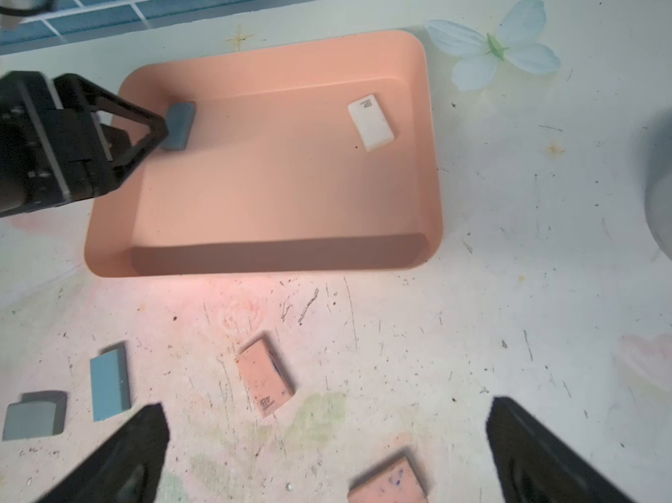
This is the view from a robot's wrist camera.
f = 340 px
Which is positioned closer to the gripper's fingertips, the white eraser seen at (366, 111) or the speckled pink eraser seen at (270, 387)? the speckled pink eraser
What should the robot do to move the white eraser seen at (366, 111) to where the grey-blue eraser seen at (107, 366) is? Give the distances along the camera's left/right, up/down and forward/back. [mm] 211 millimetres to the left, 198 millimetres down, 31 millimetres back
